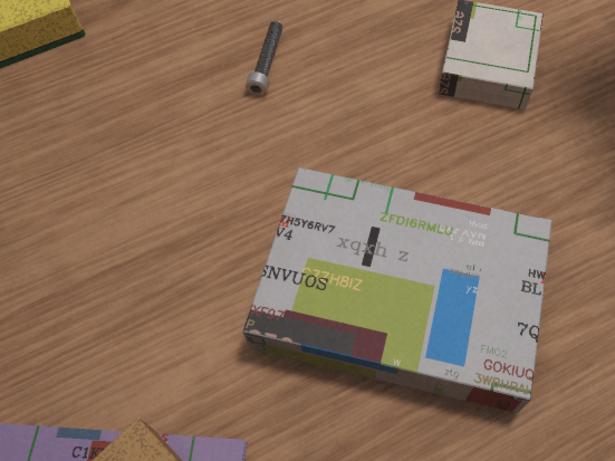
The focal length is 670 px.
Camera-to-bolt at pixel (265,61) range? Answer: 55.9 cm
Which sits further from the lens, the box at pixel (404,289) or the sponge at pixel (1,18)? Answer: The sponge
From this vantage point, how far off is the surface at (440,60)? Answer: 56.8 cm
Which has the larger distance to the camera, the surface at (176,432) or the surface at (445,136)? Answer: The surface at (445,136)
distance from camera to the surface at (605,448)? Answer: 41.4 cm
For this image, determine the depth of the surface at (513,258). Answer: 43.7 cm
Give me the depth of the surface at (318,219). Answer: 46.1 cm
